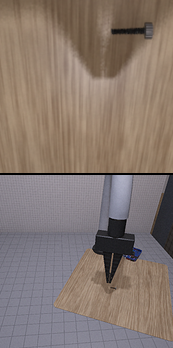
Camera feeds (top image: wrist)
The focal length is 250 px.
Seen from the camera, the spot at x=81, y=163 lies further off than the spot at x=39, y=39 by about 0.043 meters.
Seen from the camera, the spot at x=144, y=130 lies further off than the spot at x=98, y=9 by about 0.035 meters.
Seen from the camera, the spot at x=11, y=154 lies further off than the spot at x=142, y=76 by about 0.038 meters.
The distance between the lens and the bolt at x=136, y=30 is 0.139 meters.
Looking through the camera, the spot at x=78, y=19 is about 0.146 meters away.
